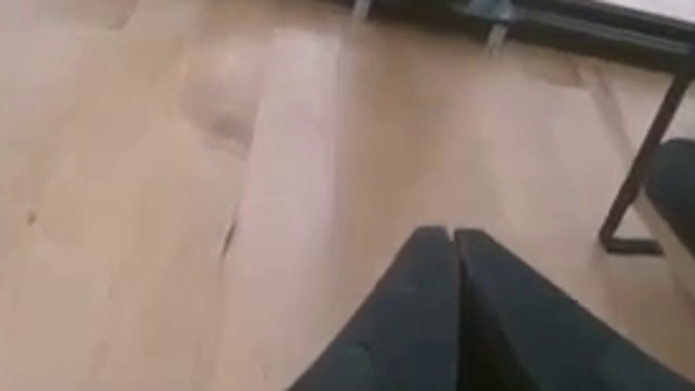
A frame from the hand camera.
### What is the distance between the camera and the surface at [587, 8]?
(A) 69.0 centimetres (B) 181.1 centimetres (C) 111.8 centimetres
A

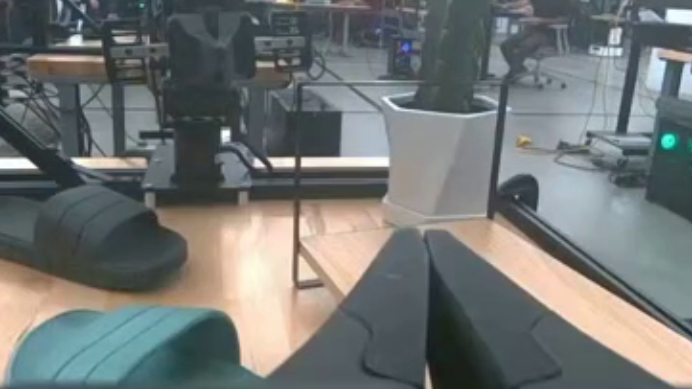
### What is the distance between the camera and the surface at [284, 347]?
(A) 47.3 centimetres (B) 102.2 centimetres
A

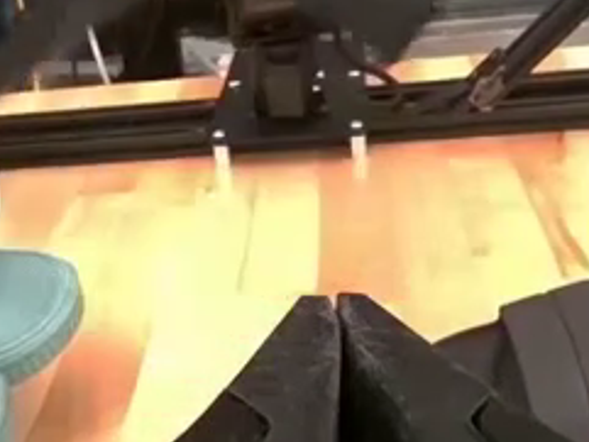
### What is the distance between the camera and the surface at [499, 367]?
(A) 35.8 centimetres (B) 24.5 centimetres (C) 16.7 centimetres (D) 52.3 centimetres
A

